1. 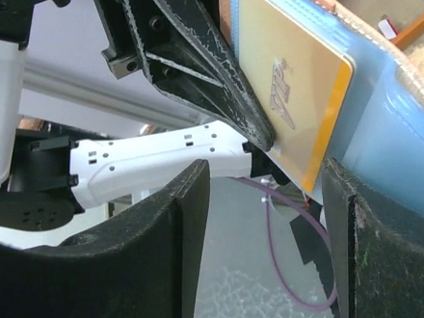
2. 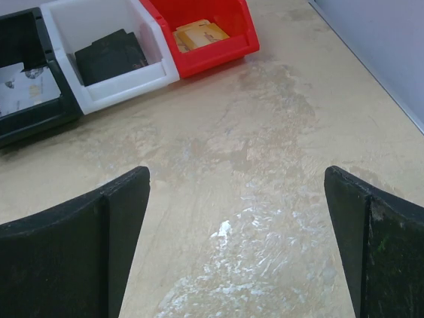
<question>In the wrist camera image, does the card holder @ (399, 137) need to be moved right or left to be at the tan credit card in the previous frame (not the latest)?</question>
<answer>left</answer>
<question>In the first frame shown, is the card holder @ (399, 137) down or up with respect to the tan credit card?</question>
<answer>down</answer>
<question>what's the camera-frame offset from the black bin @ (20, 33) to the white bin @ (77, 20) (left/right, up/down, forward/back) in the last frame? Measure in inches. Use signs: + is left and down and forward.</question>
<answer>(-2.5, -1.1, +1.0)</answer>
